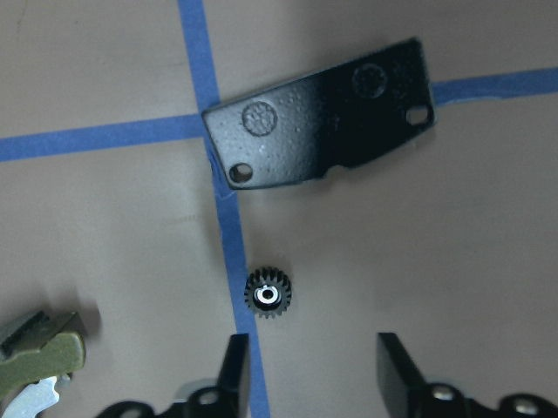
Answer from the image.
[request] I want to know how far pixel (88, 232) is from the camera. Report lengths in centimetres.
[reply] 18.7 centimetres
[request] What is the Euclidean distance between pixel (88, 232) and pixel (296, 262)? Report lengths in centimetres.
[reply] 9.8 centimetres
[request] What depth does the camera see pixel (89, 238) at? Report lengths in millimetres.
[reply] 188 millimetres
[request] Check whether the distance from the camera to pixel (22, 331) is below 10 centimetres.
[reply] No
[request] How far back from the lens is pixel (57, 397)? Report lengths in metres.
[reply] 0.197 metres
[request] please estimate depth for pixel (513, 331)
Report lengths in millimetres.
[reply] 198 millimetres
